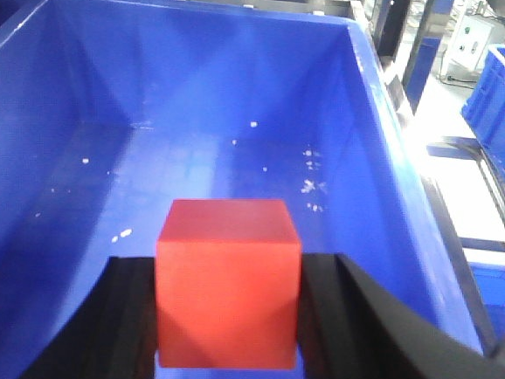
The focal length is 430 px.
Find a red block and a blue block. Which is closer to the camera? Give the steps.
Red block: pixel (228, 257), depth ≈ 10.1 cm
Blue block: pixel (88, 117), depth ≈ 56.8 cm
Comparison: 10.1 < 56.8
Closer: red block
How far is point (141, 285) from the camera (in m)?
0.098
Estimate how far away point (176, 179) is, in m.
0.508
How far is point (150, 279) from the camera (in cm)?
10.1
